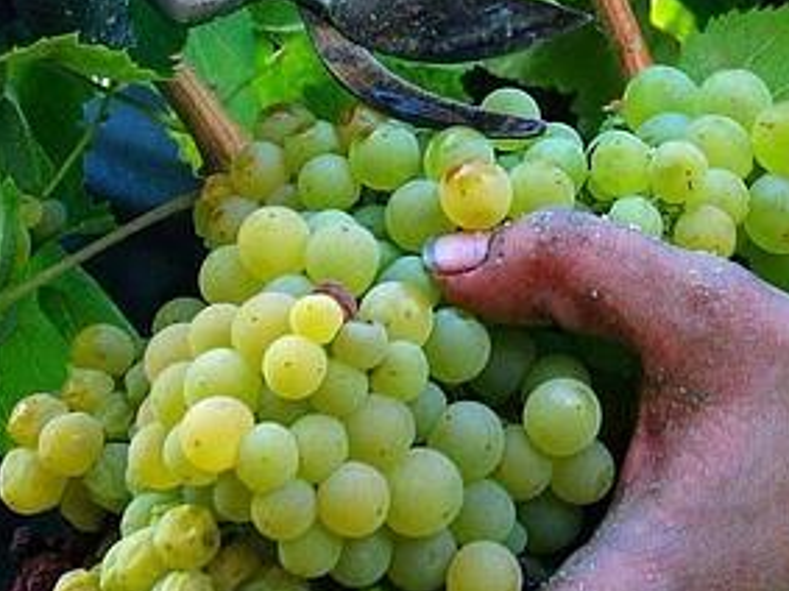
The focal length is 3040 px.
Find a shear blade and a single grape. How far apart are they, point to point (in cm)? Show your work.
Shear blade: at (433, 6), depth ≈ 68.0 cm
Single grape: at (425, 494), depth ≈ 59.2 cm
Difference in the image plane ≈ 10.0 cm
Depth difference = 68.0 - 59.2 = 8.8 cm
Straight-line distance = √(difference in the image plane² + depth difference²) = √(10.0² + 8.8²) = 13.3 cm
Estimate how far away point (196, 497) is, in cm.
59.7
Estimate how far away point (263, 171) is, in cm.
65.3
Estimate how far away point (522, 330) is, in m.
0.630
